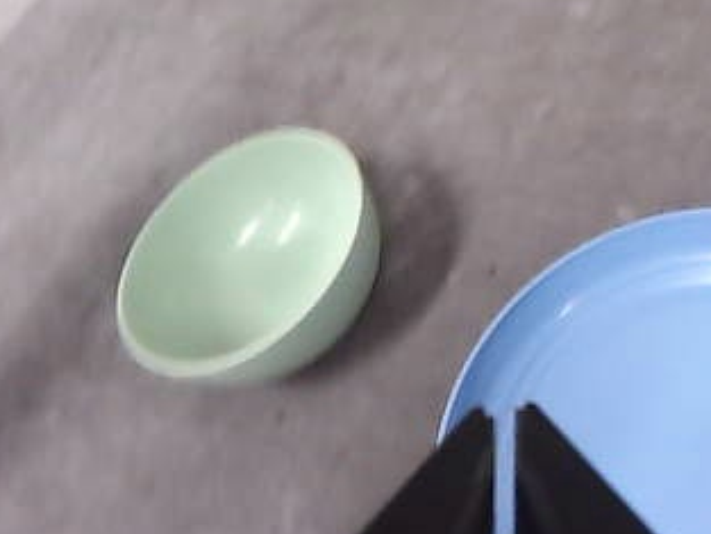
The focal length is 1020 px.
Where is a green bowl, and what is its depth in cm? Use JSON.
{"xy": [251, 264], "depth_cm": 54.9}
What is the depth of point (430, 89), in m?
0.57
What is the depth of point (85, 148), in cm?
68.2
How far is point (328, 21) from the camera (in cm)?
65.1
